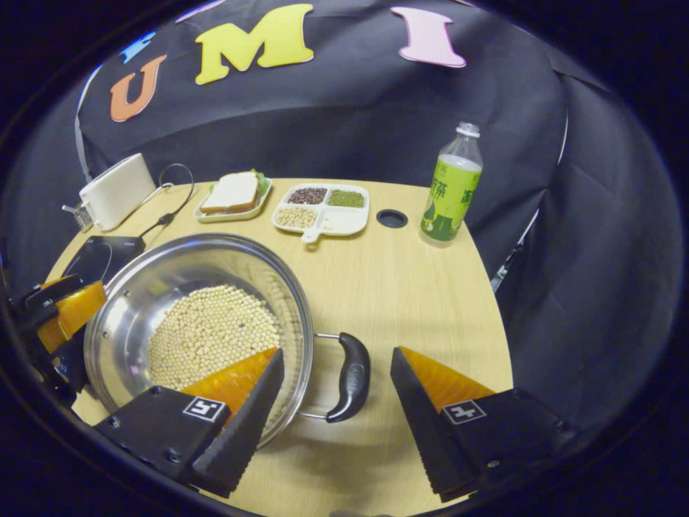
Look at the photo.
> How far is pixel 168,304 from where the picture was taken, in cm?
about 23.5 centimeters
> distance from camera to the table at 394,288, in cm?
about 29.1 centimeters
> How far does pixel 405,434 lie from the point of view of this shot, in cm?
about 15.4 centimeters
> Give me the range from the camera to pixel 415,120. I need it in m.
about 0.477 meters
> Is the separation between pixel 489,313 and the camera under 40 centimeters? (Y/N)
Y
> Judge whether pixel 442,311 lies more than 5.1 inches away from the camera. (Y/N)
Y
